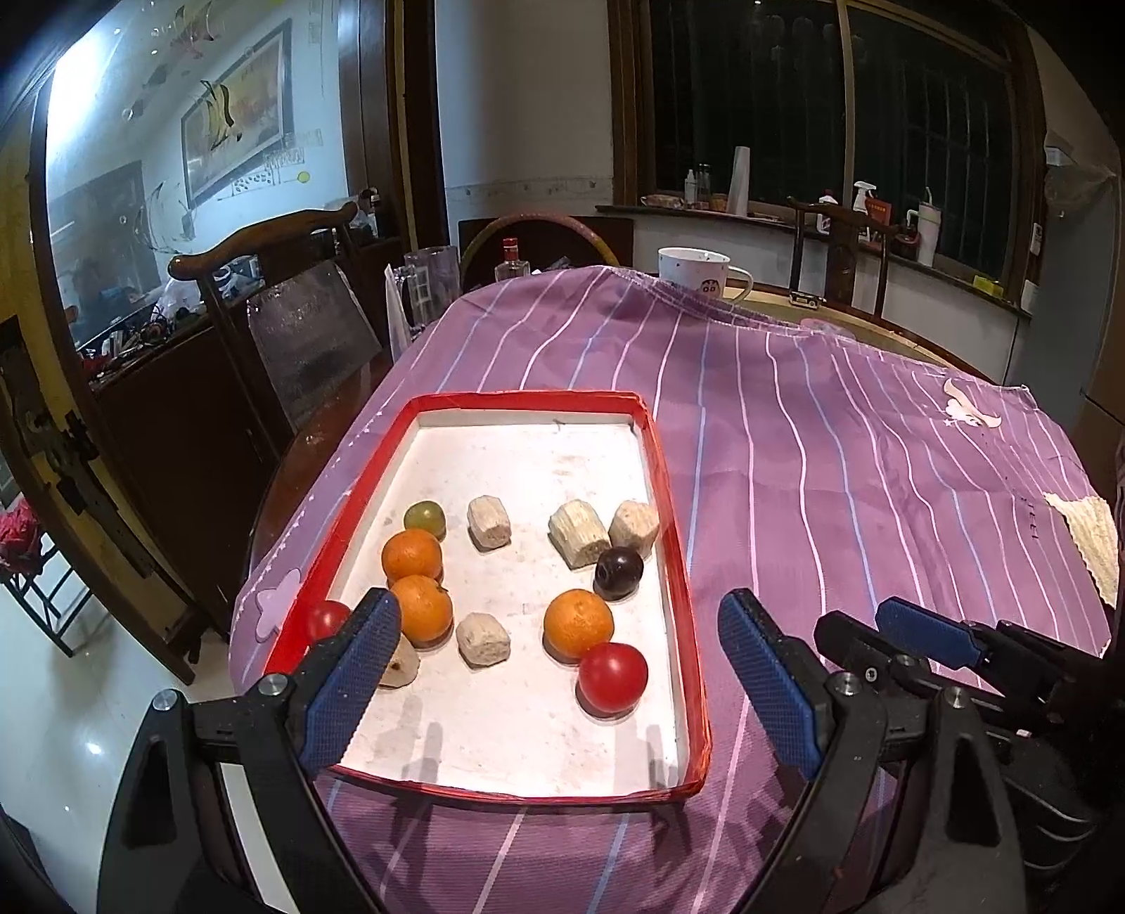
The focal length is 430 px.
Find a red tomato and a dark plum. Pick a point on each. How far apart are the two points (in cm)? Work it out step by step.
Red tomato: at (612, 676), depth: about 16.9 cm
Dark plum: at (619, 574), depth: about 22.4 cm
Offset in the image plane: about 3.4 cm
Depth offset = 22.4 - 16.9 = 5.5 cm
Straight-line distance = sqrt(offset in the image plane^2 + depth offset^2) = sqrt(3.4^2 + 5.5^2) = 6.5 cm
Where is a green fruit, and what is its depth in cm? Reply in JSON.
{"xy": [424, 517], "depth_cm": 25.9}
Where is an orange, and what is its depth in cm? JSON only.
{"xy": [579, 624], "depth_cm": 19.0}
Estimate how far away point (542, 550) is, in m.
0.260
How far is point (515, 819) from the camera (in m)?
0.140
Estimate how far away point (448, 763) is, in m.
0.160
